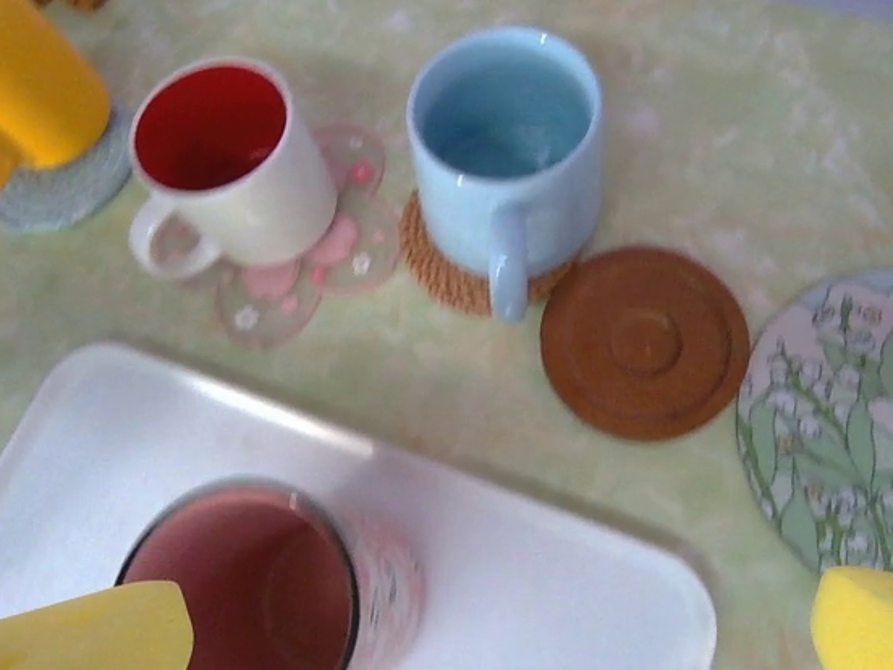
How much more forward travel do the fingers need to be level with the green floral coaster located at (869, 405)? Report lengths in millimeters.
213
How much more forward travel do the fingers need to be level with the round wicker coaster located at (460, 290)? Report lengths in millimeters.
273
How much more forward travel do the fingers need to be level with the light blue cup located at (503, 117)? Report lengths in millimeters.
302
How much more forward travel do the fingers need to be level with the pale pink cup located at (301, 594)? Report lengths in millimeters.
164
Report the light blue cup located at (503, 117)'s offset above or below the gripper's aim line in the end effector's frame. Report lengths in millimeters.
up 47
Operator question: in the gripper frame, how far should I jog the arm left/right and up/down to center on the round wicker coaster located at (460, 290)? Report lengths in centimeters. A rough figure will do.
left 2 / down 4
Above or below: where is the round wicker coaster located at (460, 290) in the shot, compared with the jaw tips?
above
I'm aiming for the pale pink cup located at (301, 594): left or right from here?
left
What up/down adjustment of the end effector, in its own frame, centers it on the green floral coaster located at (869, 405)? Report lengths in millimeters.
down 85
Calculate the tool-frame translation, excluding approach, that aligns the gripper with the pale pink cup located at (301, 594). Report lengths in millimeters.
left 94 / down 165
